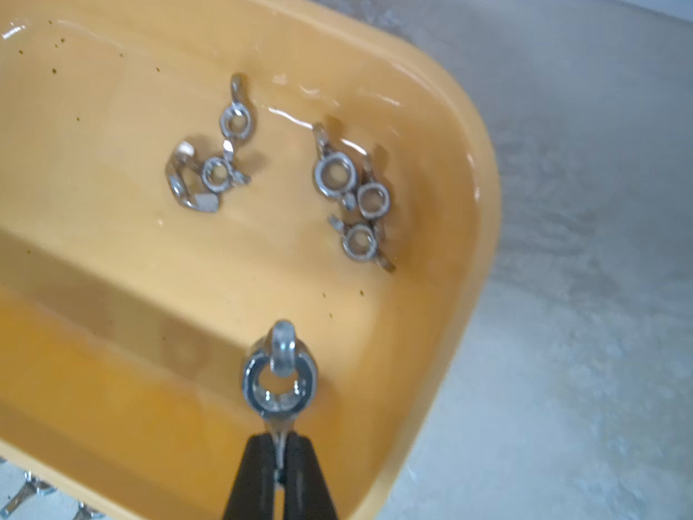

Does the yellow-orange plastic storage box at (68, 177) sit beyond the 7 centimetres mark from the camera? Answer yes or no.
yes
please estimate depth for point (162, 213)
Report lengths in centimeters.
about 17.1 centimetres
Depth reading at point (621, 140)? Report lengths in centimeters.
about 18.6 centimetres
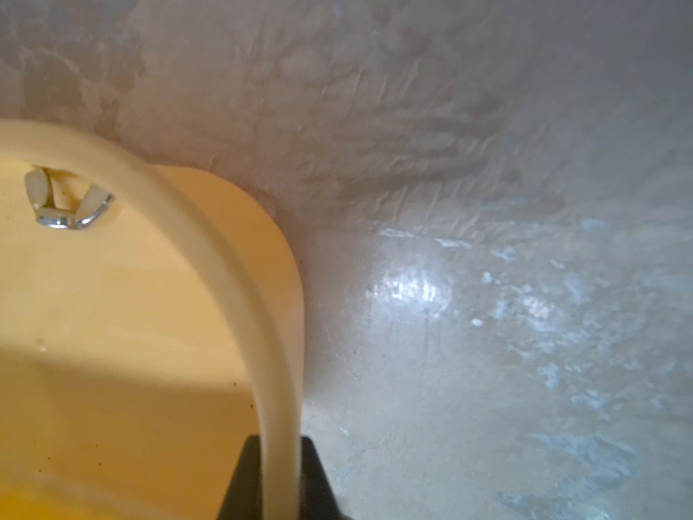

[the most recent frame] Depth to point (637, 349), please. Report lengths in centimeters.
about 12.9 centimetres
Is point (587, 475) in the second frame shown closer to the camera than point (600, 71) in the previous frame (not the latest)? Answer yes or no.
yes
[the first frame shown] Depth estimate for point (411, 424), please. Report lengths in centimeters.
about 11.9 centimetres
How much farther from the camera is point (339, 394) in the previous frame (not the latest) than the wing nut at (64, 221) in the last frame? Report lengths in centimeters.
6.3 centimetres
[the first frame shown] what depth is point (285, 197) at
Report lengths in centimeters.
about 17.5 centimetres
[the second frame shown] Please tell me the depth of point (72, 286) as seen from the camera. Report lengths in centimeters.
about 13.2 centimetres
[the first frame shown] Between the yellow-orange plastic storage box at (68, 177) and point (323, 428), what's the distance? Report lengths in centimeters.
about 16.8 centimetres
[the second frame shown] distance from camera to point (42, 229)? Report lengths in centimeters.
about 12.5 centimetres
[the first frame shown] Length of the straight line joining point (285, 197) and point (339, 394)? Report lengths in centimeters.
about 8.9 centimetres
